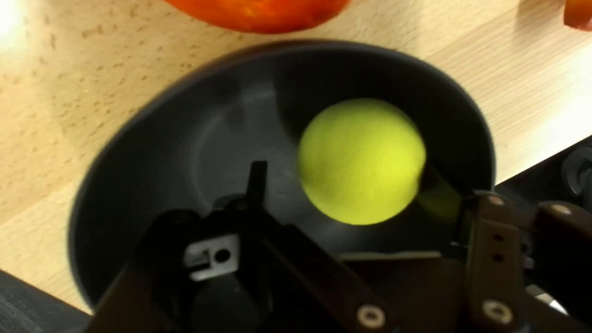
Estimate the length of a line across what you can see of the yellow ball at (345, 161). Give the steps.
Real span ≈ 5.8 cm
Edges: (298, 161), (425, 161)
Span in pixels = 425 - 298 = 127 px
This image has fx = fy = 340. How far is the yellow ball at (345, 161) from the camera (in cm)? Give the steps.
Depth = focal length × real span / span in pixels = 340 × 5.8 / 127 = 15.5 cm
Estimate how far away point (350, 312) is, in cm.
6.9
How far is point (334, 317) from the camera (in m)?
0.07
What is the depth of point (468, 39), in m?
0.18
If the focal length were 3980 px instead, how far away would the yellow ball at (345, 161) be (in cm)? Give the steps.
Depth = focal length × real span / span in pixels = 3980 × 5.8 / 127 = 181.8 cm
